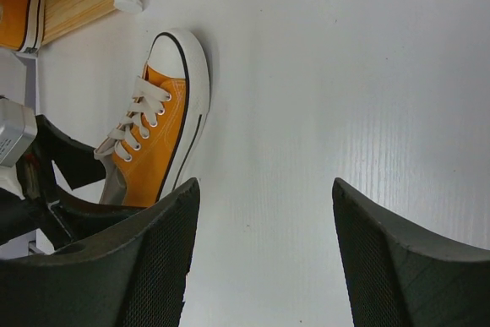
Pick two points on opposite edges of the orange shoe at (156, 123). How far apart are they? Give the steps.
Real span ≈ 8.1 cm
Opposite edges: (127, 108), (195, 144)
Span in pixels = √((195 − 127)² + (144 − 108)²) = 77 px
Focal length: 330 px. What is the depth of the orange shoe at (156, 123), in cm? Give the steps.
Depth = focal length × real span / span in pixels = 330 × 8.1 / 77 = 34.7 cm
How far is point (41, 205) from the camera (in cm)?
28.1
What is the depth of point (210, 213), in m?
0.364
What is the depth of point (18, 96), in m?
0.670
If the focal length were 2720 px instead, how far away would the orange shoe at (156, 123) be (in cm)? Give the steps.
Depth = focal length × real span / span in pixels = 2720 × 8.1 / 77 = 286.1 cm
